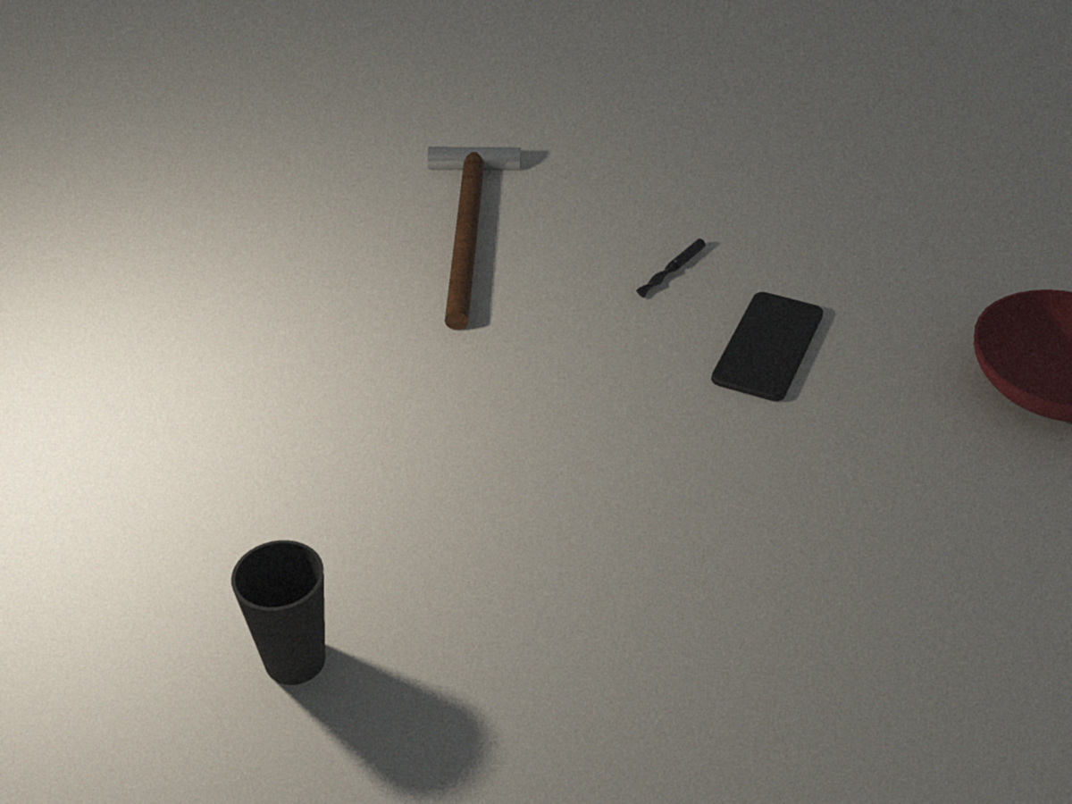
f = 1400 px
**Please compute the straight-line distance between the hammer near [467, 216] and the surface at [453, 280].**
Between the hammer near [467, 216] and the surface at [453, 280], the distance is 0.12 m.

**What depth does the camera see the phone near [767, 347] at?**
The phone near [767, 347] lies at roughly 1.43 m from the camera.

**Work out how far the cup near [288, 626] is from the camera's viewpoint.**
Measured from the camera, the cup near [288, 626] is 1.07 m away.

